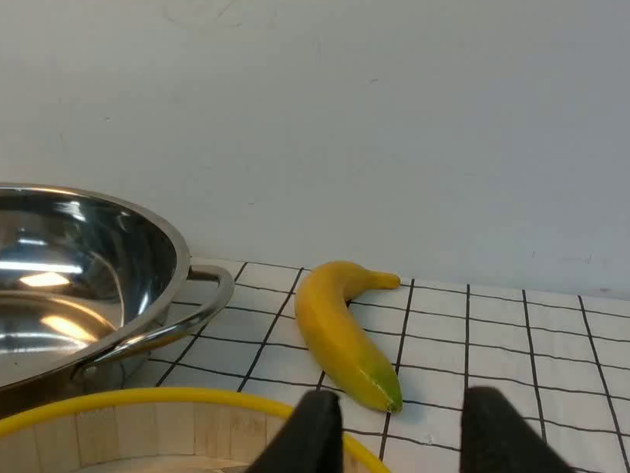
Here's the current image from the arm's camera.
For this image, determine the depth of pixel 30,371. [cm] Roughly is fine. 34 cm
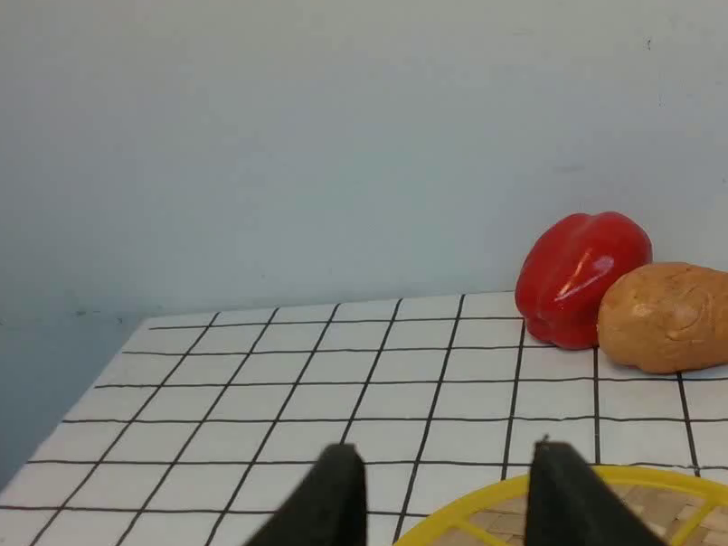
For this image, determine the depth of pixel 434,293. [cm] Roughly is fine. 61 cm
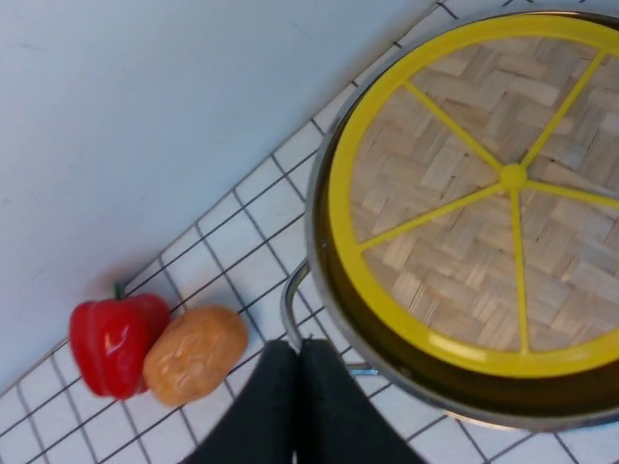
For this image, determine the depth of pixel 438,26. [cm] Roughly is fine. 48 cm
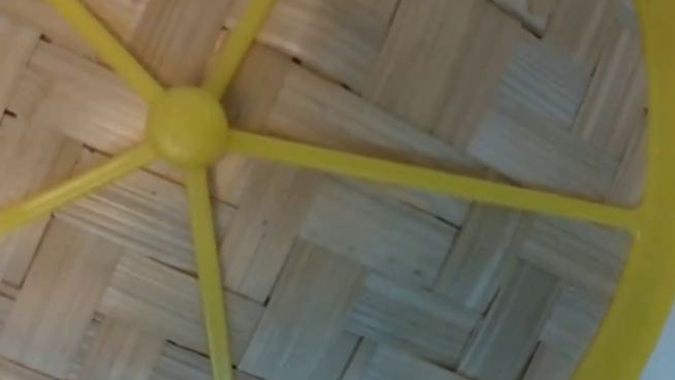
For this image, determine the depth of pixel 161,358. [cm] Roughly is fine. 18 cm
